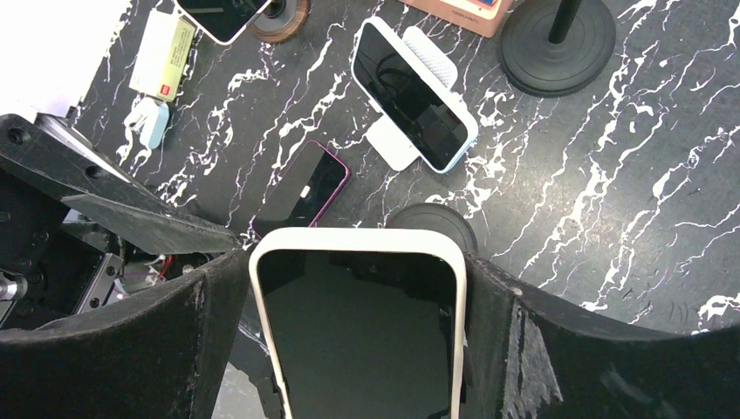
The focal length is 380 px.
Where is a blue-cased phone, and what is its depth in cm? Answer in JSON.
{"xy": [414, 97], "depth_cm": 34.5}
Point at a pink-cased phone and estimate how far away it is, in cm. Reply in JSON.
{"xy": [300, 187], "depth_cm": 48.3}
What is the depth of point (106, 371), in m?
0.07
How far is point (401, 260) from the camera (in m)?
0.12
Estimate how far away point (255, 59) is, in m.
0.51
